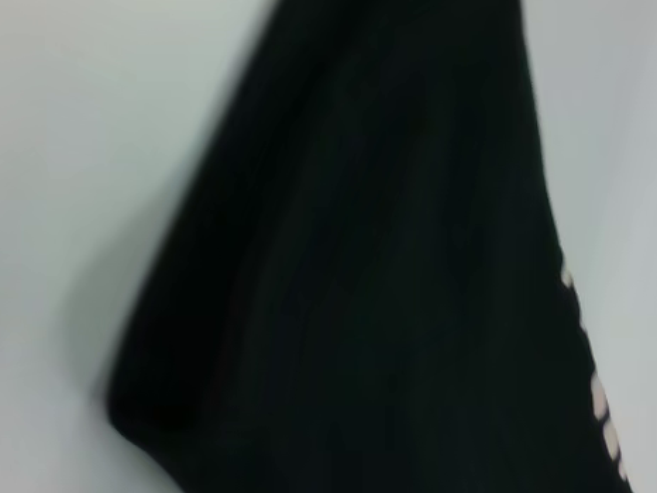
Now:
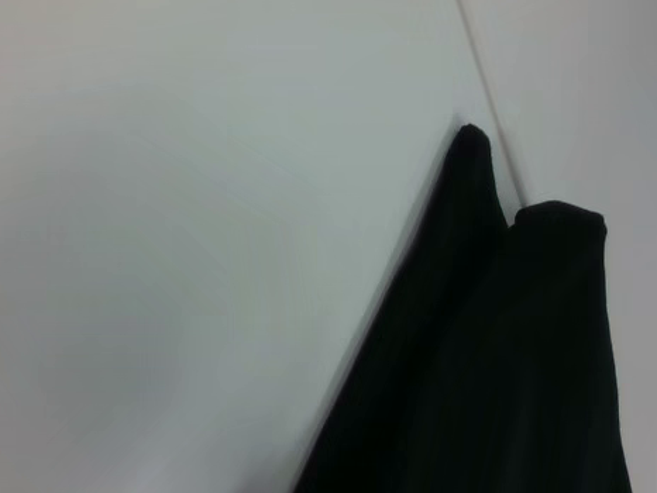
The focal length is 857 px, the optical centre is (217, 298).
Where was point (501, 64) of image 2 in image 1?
out of view
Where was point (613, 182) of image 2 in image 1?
out of view
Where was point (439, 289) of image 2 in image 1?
[339, 12]
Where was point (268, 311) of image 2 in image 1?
[130, 23]
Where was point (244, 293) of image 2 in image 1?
out of view
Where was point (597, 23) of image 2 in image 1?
out of view
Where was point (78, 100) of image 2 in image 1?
out of view
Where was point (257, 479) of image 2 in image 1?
[131, 207]
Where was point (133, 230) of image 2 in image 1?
out of view
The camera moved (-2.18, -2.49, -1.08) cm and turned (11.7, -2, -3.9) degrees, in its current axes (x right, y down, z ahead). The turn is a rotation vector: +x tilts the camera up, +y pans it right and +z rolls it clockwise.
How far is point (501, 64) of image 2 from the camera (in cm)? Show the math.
In image 1: out of view, so can't triangulate
Estimated depth ≈ 33.3 cm
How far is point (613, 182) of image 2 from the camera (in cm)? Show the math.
In image 1: out of view, so can't triangulate
Estimated depth ≈ 45.5 cm
